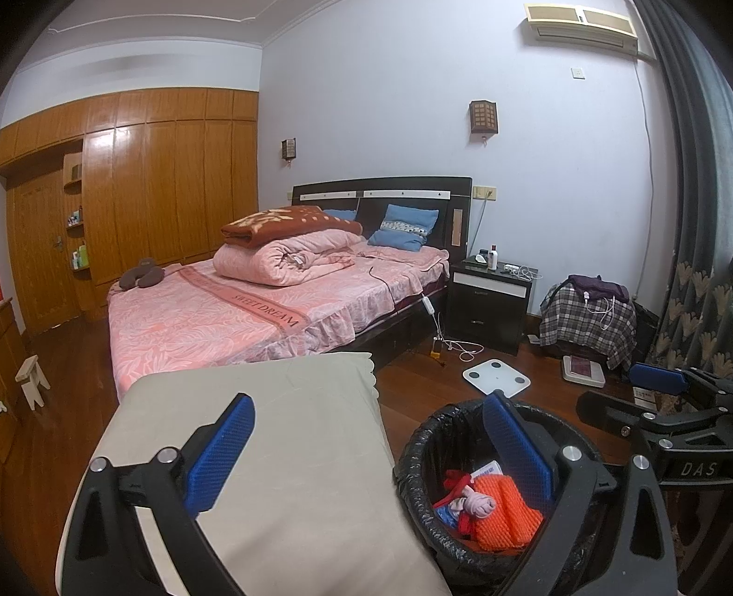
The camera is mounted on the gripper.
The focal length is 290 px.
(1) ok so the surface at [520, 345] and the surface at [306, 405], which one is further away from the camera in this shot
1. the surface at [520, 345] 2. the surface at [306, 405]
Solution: 1. the surface at [520, 345]
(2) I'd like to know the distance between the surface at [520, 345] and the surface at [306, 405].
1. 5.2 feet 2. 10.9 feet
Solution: 1. 5.2 feet
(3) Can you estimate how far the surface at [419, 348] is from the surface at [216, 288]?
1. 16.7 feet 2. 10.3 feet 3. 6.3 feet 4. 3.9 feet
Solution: 4. 3.9 feet
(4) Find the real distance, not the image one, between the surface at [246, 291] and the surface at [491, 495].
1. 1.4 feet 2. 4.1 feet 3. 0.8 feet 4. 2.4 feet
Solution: 2. 4.1 feet
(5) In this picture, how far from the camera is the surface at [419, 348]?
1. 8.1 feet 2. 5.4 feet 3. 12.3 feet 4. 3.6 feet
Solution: 2. 5.4 feet
